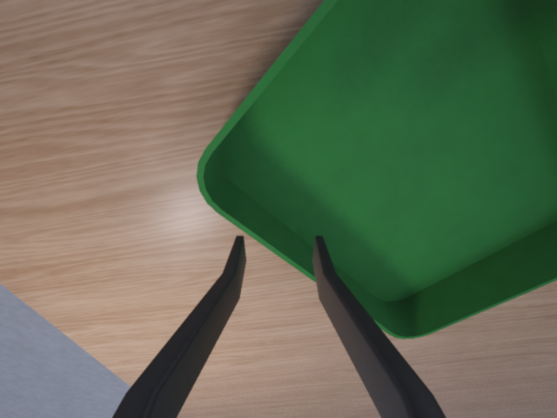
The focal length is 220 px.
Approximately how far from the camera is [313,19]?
0.105 m

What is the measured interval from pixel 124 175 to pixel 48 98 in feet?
0.233

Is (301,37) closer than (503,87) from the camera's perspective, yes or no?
Yes

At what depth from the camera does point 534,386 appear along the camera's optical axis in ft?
1.496

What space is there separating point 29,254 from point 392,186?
1.303ft

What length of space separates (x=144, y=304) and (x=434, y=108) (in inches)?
15.25

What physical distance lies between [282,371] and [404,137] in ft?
1.426

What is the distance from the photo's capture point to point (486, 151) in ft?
0.618

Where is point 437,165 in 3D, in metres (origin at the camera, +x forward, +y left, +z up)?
(0.194, -0.141, 0.039)

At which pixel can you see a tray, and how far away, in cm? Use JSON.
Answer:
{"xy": [404, 155], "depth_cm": 18.9}

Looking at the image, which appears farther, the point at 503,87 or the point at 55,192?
the point at 55,192

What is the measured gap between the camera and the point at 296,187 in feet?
0.669

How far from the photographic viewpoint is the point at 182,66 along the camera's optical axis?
0.156 metres

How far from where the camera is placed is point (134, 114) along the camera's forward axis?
0.172 m

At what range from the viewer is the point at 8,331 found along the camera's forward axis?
5.537ft

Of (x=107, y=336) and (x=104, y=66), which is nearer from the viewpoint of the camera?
(x=104, y=66)

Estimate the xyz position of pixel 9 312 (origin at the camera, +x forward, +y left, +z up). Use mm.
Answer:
(1563, 1927, -738)

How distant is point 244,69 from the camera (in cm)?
15.7
